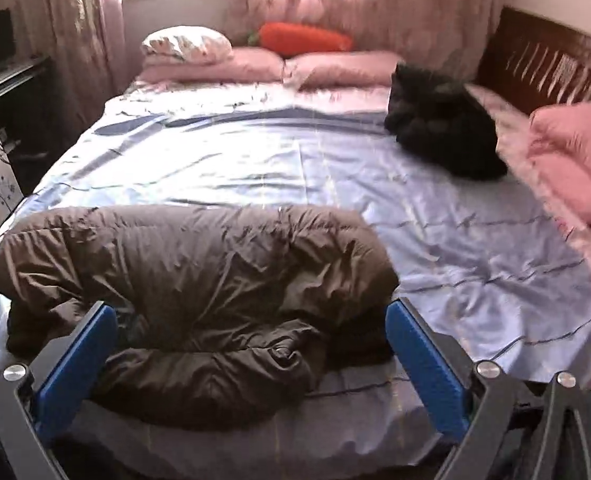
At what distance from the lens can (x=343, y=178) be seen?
74.0cm

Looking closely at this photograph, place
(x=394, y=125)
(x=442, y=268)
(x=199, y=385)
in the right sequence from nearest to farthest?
(x=199, y=385) → (x=442, y=268) → (x=394, y=125)

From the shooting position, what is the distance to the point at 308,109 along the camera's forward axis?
979 millimetres

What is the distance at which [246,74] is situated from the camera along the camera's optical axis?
125.5cm

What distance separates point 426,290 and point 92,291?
499mm

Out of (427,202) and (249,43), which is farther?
(249,43)

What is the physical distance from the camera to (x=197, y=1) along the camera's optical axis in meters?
1.303

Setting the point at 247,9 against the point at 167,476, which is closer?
the point at 167,476

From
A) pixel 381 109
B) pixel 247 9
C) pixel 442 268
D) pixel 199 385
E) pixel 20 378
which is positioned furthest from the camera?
pixel 247 9

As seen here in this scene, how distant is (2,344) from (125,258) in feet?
0.958

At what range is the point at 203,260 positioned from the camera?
1.183 feet

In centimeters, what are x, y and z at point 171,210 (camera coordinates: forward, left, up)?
(42.1, 16.8, 3.9)

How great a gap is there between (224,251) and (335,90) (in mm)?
1084

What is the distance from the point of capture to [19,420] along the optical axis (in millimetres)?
47

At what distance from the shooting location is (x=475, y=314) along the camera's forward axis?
1.592 ft

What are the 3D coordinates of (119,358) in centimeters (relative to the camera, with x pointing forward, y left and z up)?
(28.7, 17.6, -12.7)

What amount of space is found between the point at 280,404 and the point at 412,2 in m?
1.887

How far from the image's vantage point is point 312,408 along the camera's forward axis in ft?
1.167

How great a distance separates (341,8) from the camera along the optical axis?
1.381m

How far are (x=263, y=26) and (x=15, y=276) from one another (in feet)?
5.152

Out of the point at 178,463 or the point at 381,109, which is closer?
the point at 178,463

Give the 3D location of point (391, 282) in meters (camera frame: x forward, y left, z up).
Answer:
(0.394, -0.120, -0.053)

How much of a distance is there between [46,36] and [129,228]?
71.75 inches
